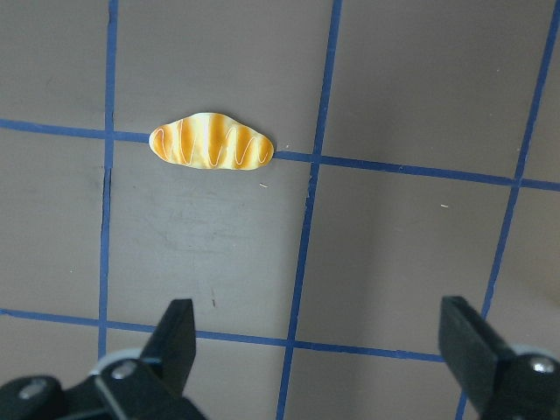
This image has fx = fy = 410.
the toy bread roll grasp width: 5.9 cm.
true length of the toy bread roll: 13.6 cm.
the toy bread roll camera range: 44.0 cm.
